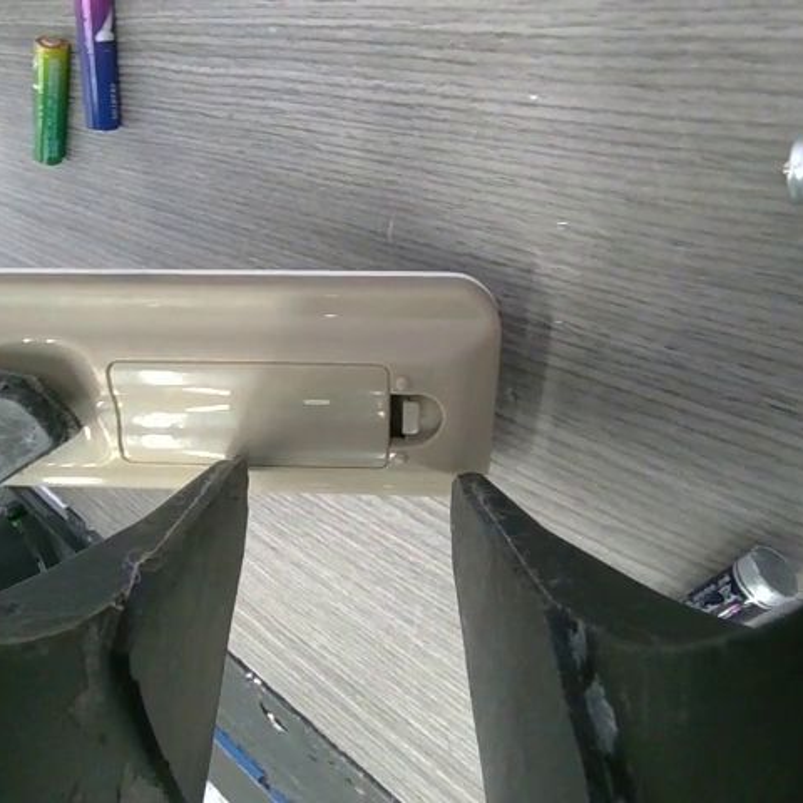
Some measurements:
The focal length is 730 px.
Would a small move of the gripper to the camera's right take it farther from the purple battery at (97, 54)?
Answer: yes
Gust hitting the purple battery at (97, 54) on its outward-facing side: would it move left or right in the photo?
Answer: right
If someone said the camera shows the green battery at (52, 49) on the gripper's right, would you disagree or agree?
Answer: disagree
